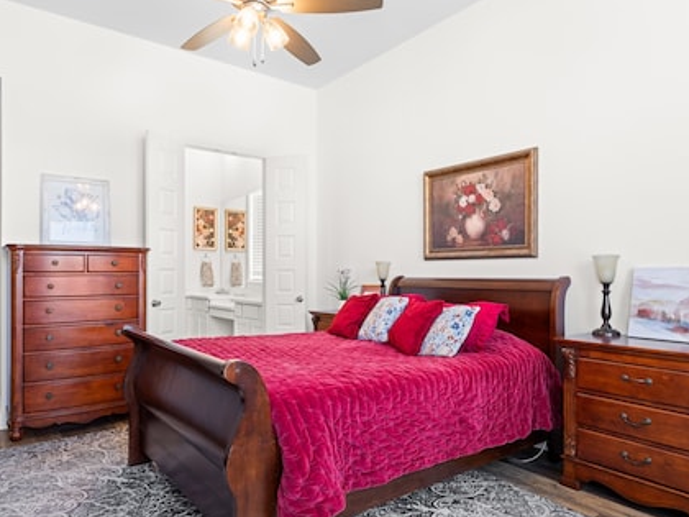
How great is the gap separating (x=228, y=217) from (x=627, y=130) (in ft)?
16.9

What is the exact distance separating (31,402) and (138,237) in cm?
164

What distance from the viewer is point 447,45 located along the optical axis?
14.1 feet

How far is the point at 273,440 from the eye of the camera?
1926 mm

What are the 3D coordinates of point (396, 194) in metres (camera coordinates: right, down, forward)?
(0.48, -0.59, 4.77)

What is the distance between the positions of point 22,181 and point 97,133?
725 millimetres

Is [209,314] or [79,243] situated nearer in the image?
[79,243]

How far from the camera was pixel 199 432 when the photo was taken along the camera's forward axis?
2251mm

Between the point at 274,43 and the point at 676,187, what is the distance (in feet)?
7.81

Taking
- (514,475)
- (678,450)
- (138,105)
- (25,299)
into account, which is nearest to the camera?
(678,450)

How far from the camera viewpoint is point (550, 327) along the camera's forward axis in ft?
10.5

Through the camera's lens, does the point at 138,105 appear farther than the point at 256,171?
No

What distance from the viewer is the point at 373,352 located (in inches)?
122

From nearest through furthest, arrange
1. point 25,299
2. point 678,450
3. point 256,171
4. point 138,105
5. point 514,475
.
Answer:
point 678,450 < point 514,475 < point 25,299 < point 138,105 < point 256,171

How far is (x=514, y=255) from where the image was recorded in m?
3.68

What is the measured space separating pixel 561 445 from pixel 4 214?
4.43 m

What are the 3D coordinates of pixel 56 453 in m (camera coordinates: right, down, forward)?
(-1.88, 1.28, 3.43)

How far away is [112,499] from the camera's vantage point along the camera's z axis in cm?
269

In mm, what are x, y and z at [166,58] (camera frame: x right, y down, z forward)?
(-1658, -1867, 4936)

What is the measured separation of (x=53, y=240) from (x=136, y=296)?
84 cm

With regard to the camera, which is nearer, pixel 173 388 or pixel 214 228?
pixel 173 388

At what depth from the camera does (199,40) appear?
3.16m

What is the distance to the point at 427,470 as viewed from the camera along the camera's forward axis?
2501mm
